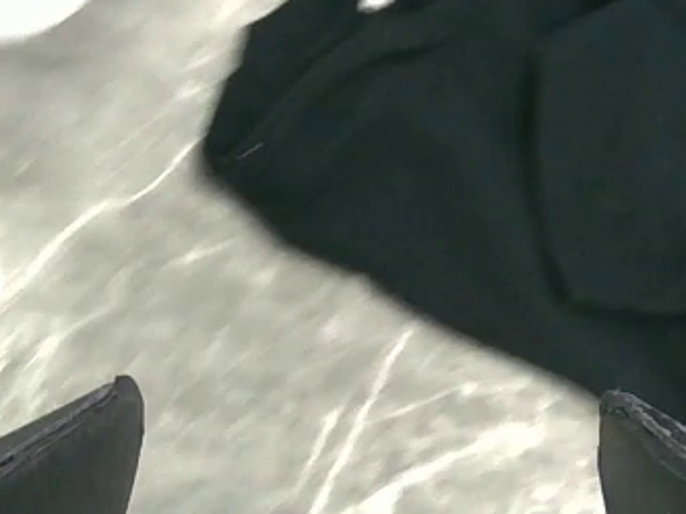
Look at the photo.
> Note to self: check how much farther the spot at column 515, row 455 is from the camera than the spot at column 108, row 428. Report lengths in m.
Around 0.246m deeper.
> How far is the spot at column 596, row 512 from where the picture was taken (m)?
Maybe 0.398m.
> How far back from the spot at column 186, row 137 is the spot at column 540, row 292 along the optical axis (m)?
It's 0.063m deeper.
> what's the real distance the spot at column 515, row 455 to the spot at column 186, row 137
Report lengths in m.
Around 0.209m, point to point.
> Looking at this photo, what's the depth of the spot at column 430, row 31 (m)?
I'd estimate 0.376m.
